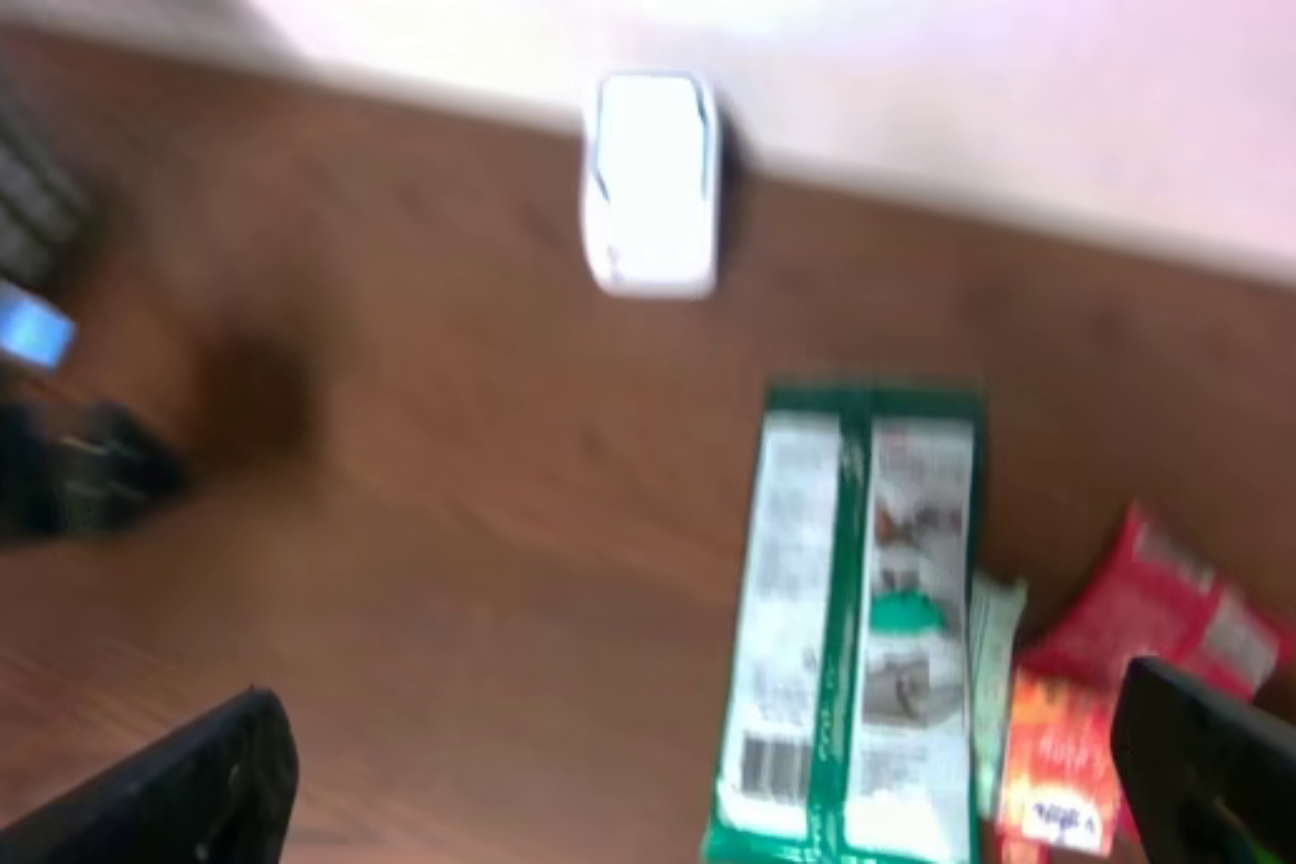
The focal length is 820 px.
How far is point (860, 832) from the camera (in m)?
0.41
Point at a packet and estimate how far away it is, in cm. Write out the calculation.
Location: (845, 802)
Opposite edges: (739, 616), (965, 647)
Apparent size = √((965 − 739)² + (647 − 616)²) = 228 px
Physical size ≈ 12.6 cm
Distance = focal length × physical size ÷ apparent size = 820 × 12.6 ÷ 228 = 45.3 cm
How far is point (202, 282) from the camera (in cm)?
61.3
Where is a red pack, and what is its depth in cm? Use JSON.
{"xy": [1161, 611], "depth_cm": 45.1}
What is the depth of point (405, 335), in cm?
58.6
